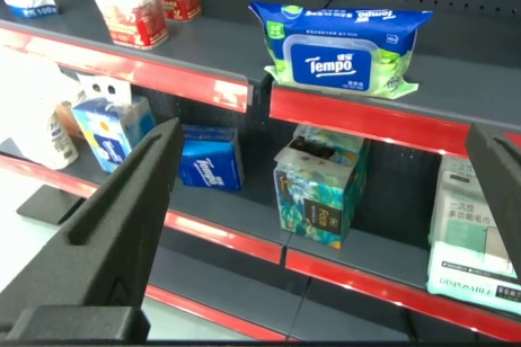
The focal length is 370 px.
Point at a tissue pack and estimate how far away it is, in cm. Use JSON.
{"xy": [211, 161], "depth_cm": 77.6}
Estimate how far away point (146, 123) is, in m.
0.805
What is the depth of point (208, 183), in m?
0.823
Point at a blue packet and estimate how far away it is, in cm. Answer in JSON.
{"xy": [341, 49], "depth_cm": 41.7}
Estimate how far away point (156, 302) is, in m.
1.120
